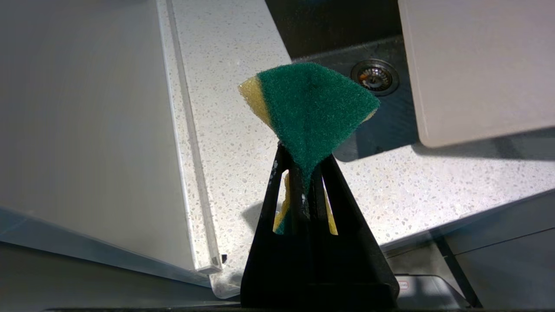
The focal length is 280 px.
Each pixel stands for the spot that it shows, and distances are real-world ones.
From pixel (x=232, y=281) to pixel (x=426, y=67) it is 323 millimeters.
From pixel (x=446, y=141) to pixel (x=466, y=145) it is 63 millimeters.
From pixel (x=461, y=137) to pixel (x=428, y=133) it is 32 millimeters.
